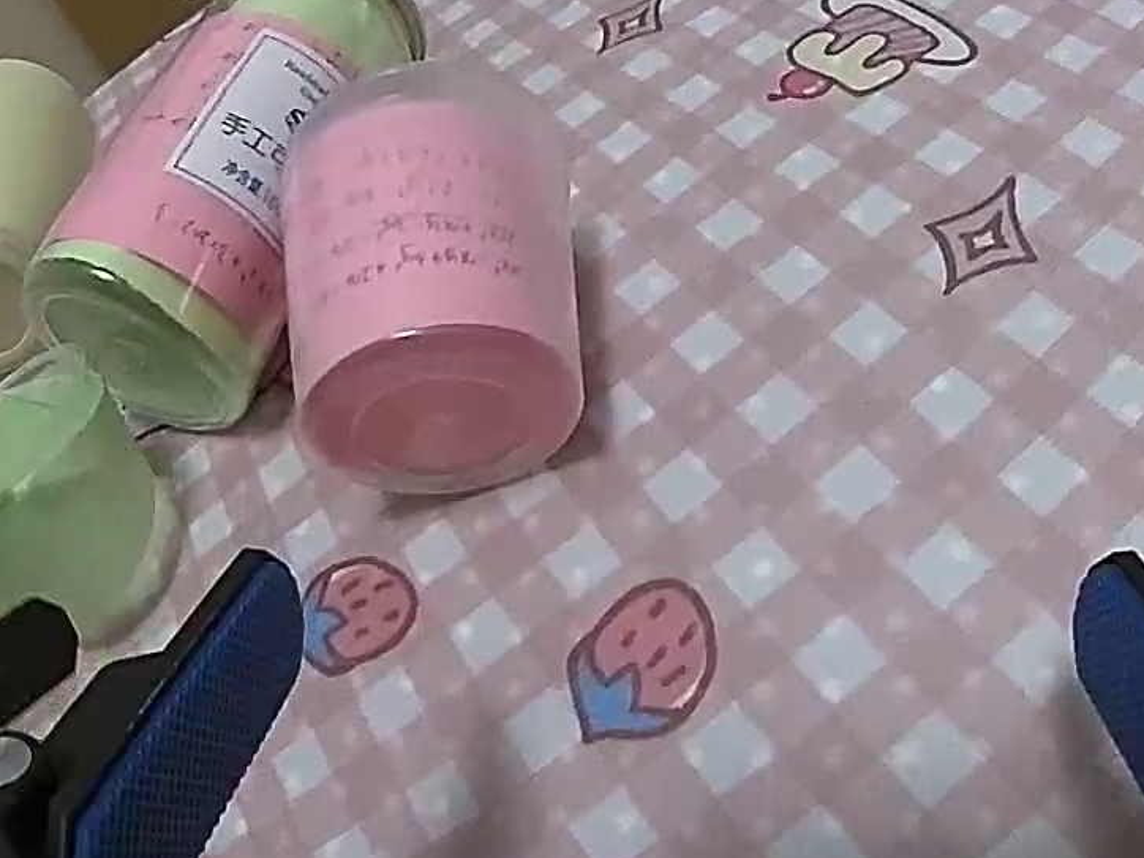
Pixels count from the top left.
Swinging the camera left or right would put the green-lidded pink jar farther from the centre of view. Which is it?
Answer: Right.
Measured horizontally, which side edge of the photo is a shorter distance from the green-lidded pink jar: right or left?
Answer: Left.
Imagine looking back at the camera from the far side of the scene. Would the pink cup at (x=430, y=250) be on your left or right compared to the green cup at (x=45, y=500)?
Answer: Left.
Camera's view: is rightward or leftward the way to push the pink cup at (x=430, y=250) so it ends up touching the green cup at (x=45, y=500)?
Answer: Leftward.
